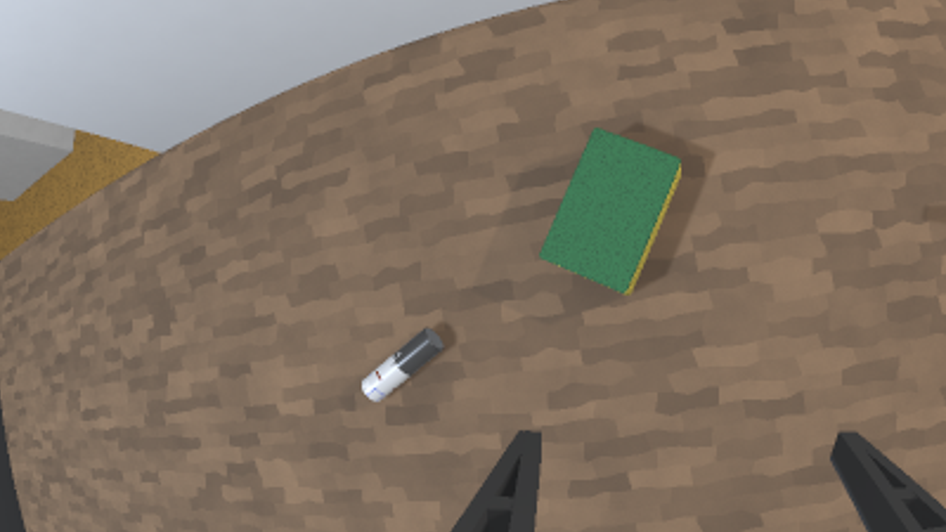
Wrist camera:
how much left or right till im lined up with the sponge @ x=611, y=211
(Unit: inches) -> left 0.2 inches
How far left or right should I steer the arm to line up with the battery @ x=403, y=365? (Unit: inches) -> left 6.0 inches
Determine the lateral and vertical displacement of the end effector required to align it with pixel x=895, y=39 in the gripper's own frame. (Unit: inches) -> right 8.7 inches and up 5.6 inches
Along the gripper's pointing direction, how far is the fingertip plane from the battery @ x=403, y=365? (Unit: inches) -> 9.8 inches
